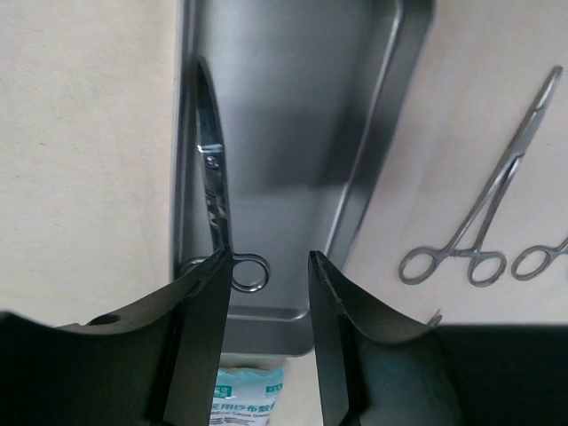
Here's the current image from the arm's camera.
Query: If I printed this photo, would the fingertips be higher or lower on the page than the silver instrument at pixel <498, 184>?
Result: Lower
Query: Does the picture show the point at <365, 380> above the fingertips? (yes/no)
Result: No
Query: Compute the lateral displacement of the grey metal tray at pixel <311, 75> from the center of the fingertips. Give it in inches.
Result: 0.7 inches to the right
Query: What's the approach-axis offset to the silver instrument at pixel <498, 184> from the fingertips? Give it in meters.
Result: 0.059 meters
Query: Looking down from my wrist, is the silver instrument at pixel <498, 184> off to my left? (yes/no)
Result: No
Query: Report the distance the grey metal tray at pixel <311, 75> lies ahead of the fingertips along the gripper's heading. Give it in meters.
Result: 0.066 meters
